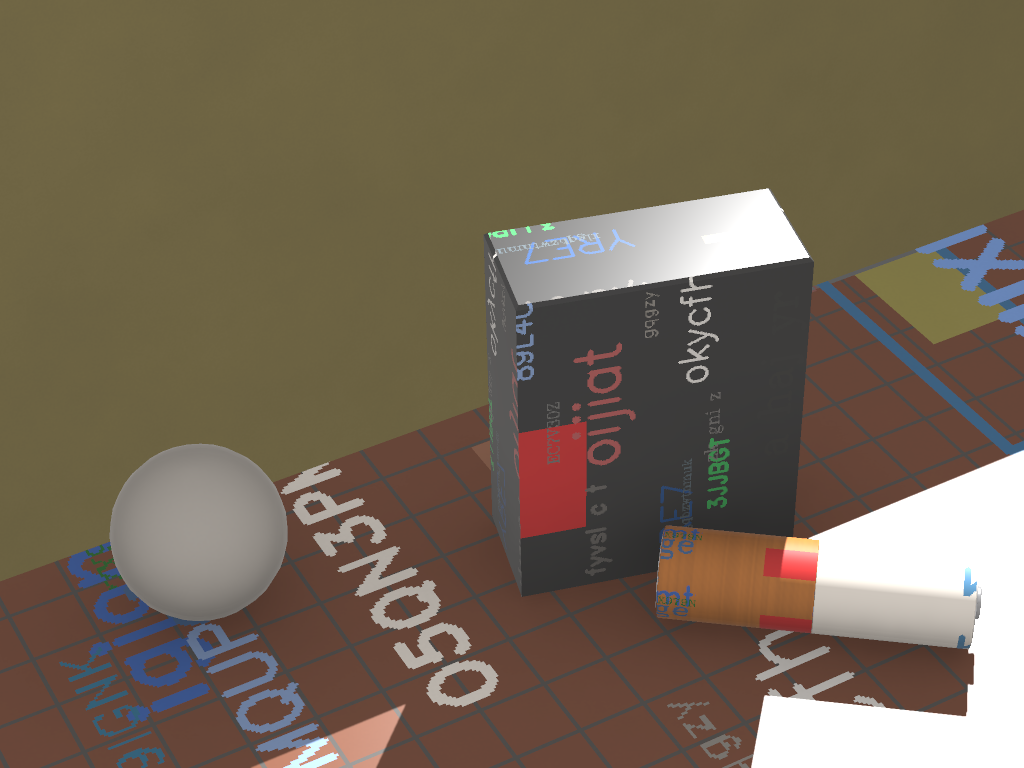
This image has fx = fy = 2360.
[INFO] the battery at (x=818, y=587) distance from viewpoint: 519 mm
[INFO] depth of the box at (x=643, y=382): 511 mm
[INFO] the spot at pixel (x=679, y=222) depth from viewpoint: 513 mm
[INFO] camera depth of the spot at pixel (x=704, y=405): 520 mm
[INFO] the ball at (x=198, y=532) camera range: 513 mm
[INFO] the spot at pixel (x=527, y=313) depth from viewpoint: 492 mm
[INFO] the spot at pixel (x=678, y=266) depth value: 501 mm
[INFO] range to the spot at pixel (x=536, y=106): 786 mm
